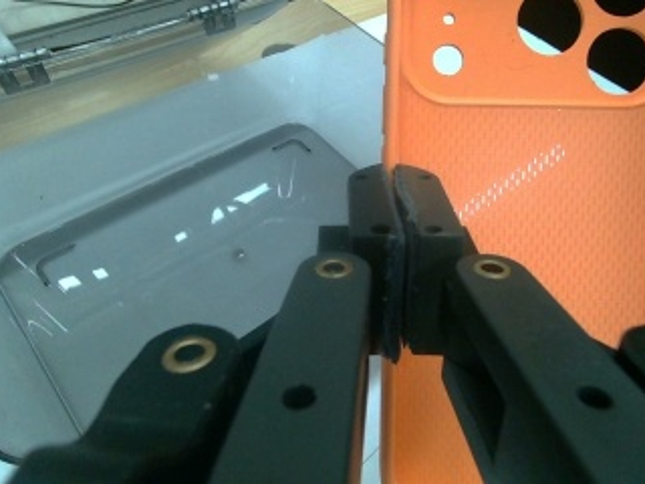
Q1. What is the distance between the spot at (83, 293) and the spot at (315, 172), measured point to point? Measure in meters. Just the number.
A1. 0.164

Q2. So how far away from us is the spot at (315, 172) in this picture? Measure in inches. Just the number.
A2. 12.6

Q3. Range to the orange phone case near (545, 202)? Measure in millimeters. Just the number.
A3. 139

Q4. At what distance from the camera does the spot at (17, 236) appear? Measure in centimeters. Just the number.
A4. 26.9

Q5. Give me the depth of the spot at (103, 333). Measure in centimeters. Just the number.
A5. 23.9

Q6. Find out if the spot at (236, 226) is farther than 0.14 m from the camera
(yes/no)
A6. Yes

